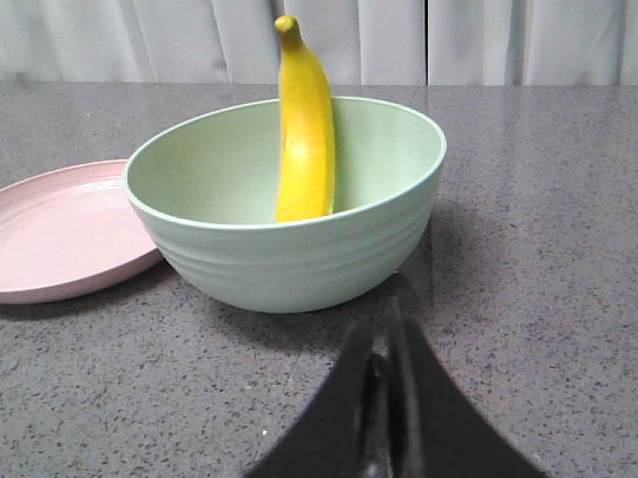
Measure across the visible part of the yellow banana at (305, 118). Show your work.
Actual size ~ 3.8 cm
Opposite edges: (280, 118), (333, 118)
Size in pixels = 333 - 280 = 53 px
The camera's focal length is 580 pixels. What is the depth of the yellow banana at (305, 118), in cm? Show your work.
Distance = focal length * actual size / size in pixels = 580 * 3.8 / 53 = 41.6 cm
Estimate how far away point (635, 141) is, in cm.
58.2
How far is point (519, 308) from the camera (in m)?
0.365
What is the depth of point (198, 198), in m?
0.415
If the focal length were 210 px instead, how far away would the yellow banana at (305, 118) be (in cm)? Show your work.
Distance = focal length * actual size / size in pixels = 210 * 3.8 / 53 = 15.1 cm
